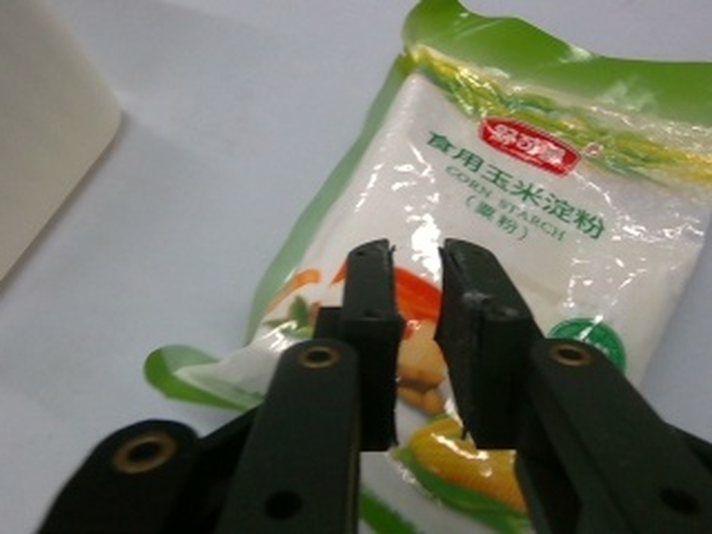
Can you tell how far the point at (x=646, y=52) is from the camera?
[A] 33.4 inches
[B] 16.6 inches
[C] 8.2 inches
C

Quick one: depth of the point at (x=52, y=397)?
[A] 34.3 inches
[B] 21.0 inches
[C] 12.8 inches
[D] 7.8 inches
D

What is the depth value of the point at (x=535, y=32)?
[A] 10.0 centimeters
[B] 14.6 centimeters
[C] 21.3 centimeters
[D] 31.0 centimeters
C

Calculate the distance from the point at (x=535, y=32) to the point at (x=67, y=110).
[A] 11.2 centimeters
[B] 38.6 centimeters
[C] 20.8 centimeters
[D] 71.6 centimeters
C

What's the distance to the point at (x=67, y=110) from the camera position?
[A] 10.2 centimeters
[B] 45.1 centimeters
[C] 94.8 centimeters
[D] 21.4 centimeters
D

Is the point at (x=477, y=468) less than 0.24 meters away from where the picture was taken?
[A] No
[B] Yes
B

